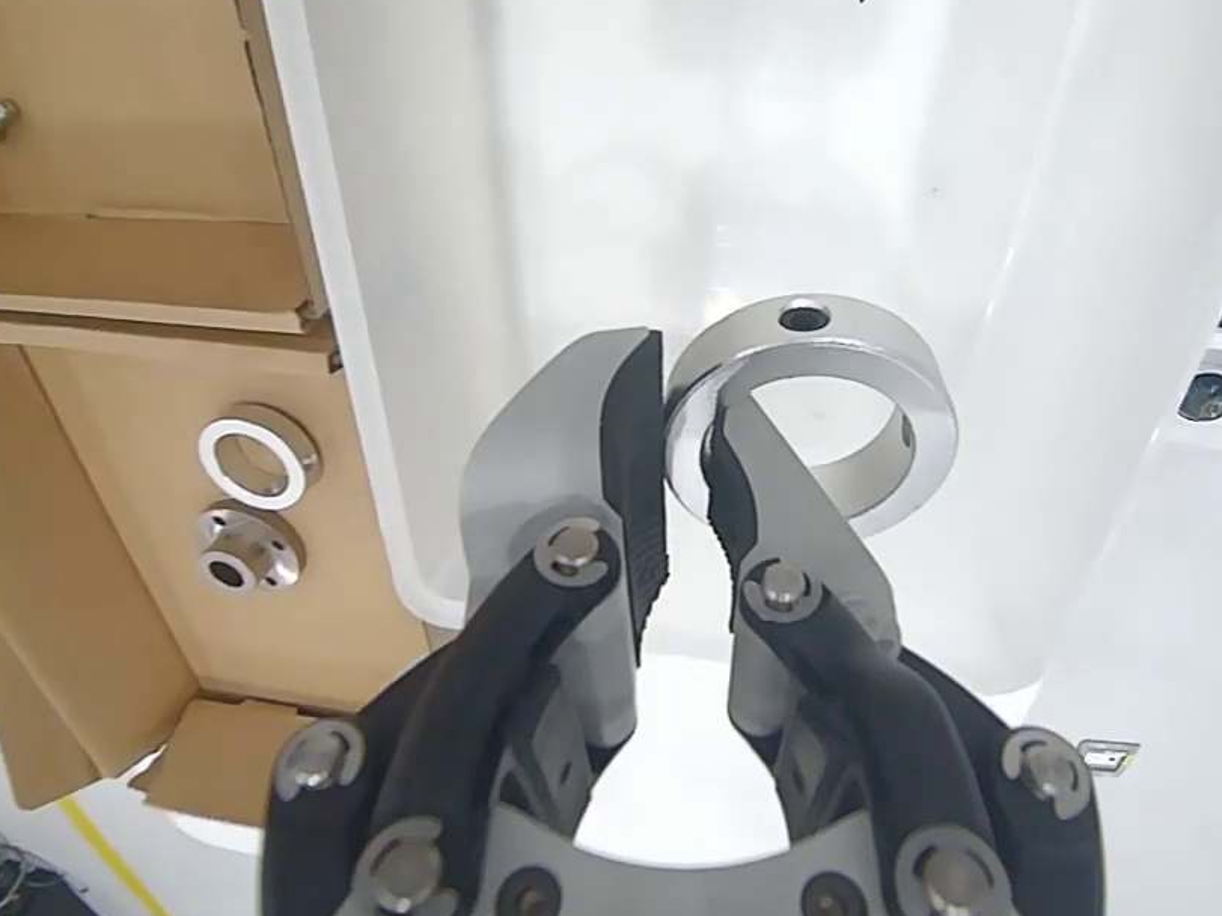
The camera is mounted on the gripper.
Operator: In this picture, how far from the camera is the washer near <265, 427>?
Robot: about 12.0 inches
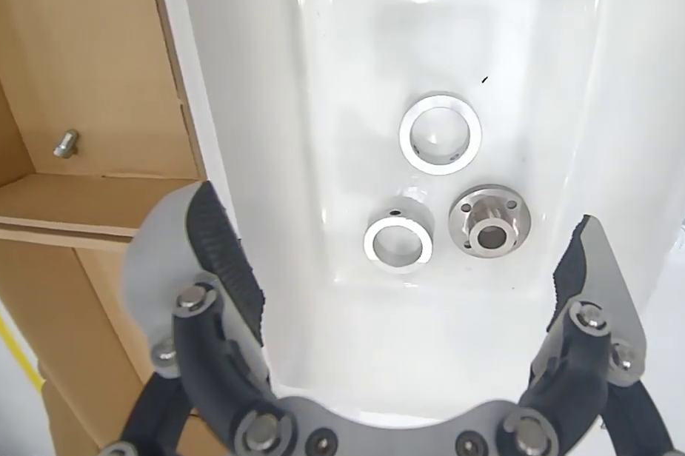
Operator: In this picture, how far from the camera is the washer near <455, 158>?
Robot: about 8.8 inches
